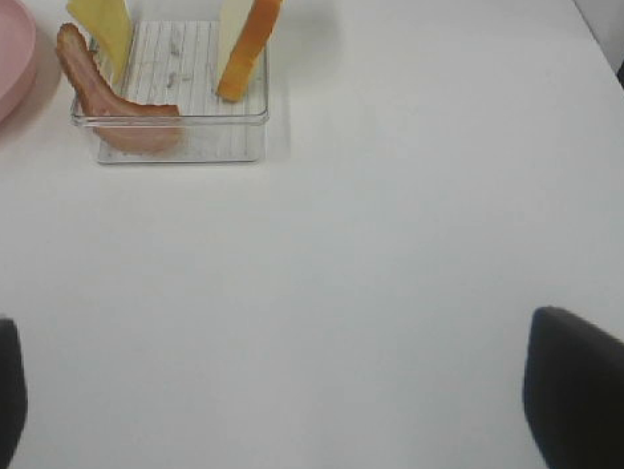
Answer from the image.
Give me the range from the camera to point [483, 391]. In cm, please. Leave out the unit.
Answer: 38.0
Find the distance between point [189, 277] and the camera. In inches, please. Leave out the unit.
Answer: 16.3
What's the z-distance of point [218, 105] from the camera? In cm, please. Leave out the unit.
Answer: 50.7
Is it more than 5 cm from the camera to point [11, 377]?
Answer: Yep
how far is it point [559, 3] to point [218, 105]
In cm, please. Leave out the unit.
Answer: 33.1
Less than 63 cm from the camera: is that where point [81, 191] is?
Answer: Yep
